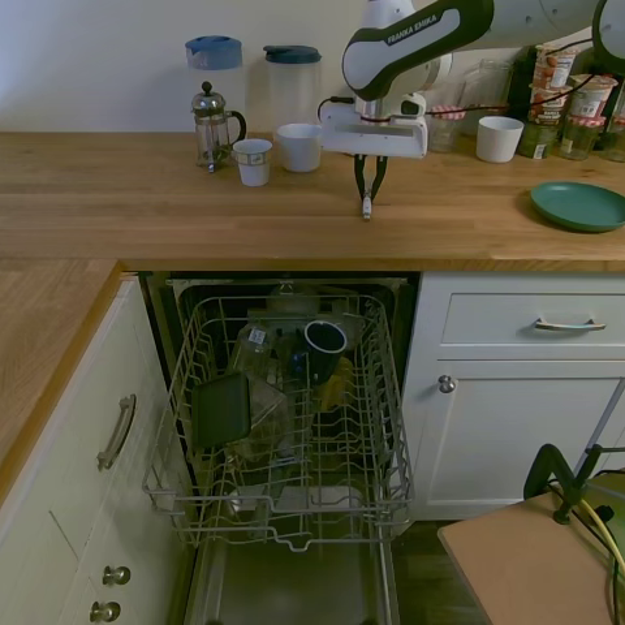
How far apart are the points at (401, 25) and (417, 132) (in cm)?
25.8
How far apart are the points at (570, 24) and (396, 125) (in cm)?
37.1
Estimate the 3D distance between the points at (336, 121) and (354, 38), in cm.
20.0
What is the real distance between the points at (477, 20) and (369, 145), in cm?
35.7
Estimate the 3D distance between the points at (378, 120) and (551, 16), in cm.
36.4
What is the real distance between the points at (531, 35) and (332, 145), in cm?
41.6
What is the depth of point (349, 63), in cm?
76.0
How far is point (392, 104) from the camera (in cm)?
88.7
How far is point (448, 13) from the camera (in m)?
0.632
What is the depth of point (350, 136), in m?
0.951
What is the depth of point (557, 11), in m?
0.571
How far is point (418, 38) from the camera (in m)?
0.671
